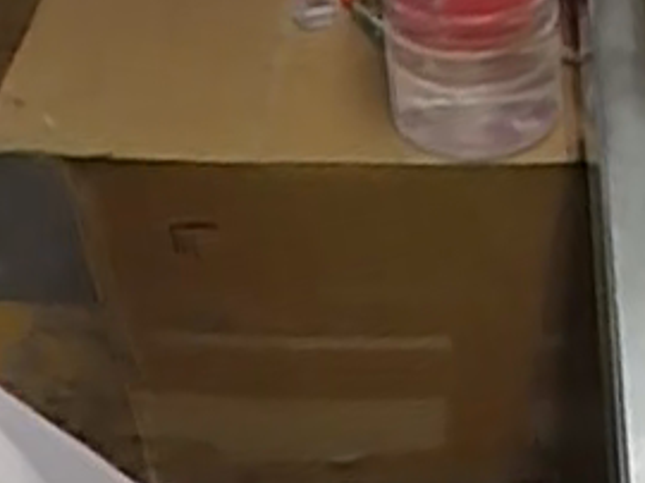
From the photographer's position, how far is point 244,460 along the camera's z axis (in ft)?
3.109

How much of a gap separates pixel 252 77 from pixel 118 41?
83 millimetres

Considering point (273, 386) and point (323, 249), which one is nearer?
point (323, 249)

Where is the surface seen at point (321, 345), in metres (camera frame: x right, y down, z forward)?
(0.000, 0.062, 0.869)

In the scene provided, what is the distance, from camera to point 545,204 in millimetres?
760

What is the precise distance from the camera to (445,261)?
31.92 inches

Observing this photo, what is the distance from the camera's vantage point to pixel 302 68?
2.725 feet

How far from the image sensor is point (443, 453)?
94.3 cm

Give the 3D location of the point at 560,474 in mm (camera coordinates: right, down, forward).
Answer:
(156, 152, 942)

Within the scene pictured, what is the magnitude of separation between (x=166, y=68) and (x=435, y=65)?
0.609ft

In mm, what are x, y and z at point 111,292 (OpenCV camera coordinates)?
(-124, 30, 870)

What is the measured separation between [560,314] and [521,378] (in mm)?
69

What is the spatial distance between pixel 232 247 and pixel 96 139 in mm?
108

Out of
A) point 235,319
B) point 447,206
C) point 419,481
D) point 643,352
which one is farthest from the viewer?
point 419,481

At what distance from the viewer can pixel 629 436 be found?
1.650 feet

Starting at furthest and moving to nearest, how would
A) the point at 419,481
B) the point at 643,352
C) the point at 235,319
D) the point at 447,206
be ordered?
the point at 419,481 → the point at 235,319 → the point at 447,206 → the point at 643,352

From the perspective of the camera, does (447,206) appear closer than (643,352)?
No

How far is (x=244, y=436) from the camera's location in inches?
36.71

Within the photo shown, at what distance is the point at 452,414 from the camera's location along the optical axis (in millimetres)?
910

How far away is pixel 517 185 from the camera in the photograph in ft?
2.466

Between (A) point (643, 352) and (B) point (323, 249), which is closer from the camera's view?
(A) point (643, 352)

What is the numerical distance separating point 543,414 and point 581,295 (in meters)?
0.121

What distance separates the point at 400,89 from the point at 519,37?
7.8cm
